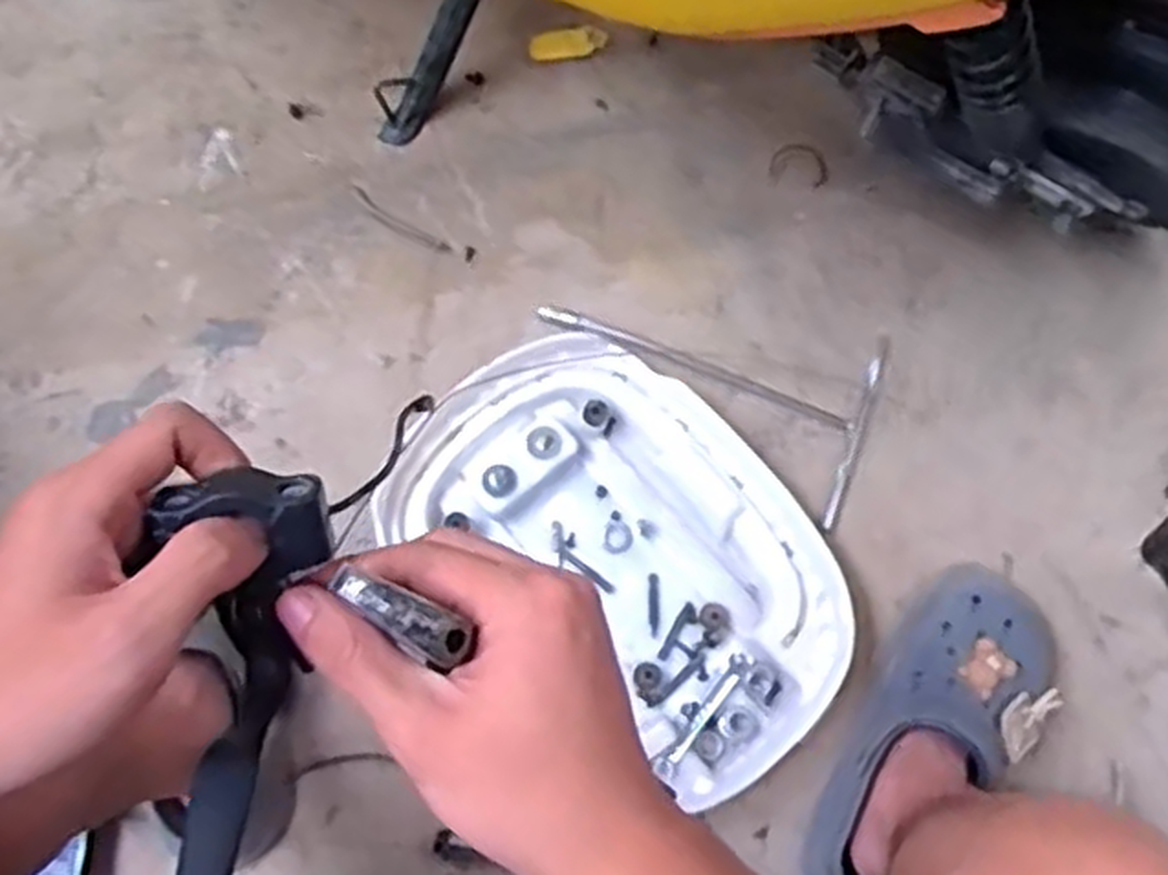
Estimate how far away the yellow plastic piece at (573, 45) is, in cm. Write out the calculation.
Opposite edges: (527, 51), (609, 37)
Actual size ≈ 7.5 cm
Size in the image = √((609 − 527)² + (51 − 37)²) = 83 px
Focal length ≈ 1080 px
Distance from the camera = focal length × actual size ÷ size in the image = 1080 × 7.5 ÷ 83 = 97.6 cm
